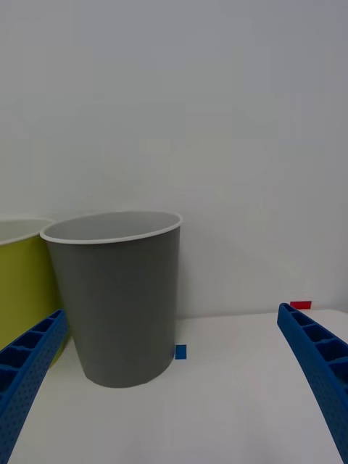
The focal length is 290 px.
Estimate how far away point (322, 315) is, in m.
0.557
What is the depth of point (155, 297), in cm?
38.9
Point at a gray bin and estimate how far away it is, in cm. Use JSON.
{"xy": [123, 304], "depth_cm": 37.0}
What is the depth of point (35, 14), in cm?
44.3
